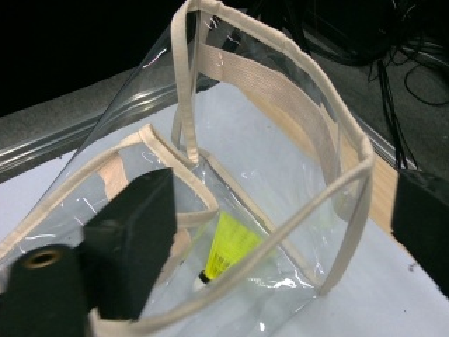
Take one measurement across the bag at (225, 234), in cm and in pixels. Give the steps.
Actual span ≈ 25.0 cm
Endpoints: (93, 131), (310, 300)
Span in pixels = √((310 - 93)² + (300 - 131)²) = 275 px
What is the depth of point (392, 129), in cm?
125.7
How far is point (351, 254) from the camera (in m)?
0.21
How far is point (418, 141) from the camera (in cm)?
124.1
